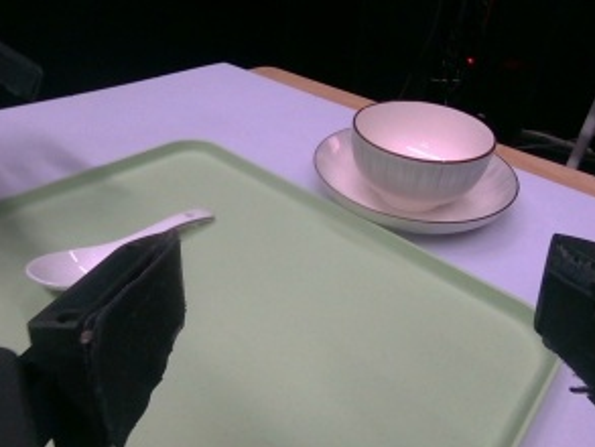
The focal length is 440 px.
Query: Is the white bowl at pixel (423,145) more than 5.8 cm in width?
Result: yes
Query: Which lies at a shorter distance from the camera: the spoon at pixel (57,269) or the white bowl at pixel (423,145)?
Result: the spoon
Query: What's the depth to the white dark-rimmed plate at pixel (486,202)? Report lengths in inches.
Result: 14.6 in
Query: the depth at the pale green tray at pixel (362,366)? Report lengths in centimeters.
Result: 25.0 cm
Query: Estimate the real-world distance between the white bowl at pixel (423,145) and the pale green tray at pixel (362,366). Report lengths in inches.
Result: 8.7 in
